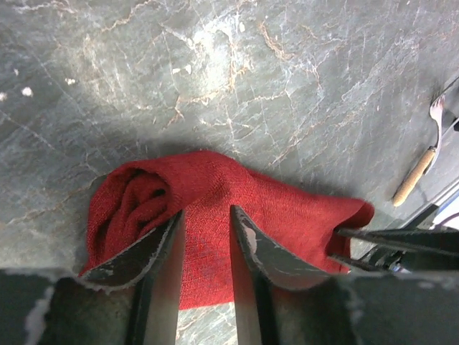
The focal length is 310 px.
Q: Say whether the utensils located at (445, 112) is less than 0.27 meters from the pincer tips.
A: no
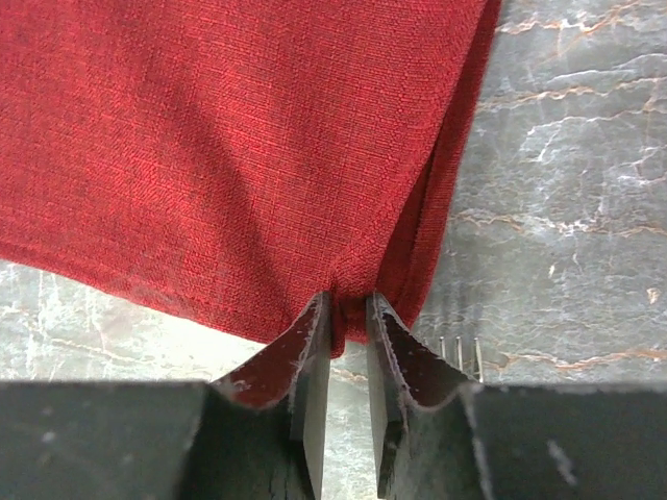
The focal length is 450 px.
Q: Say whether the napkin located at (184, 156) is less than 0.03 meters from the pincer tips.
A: no
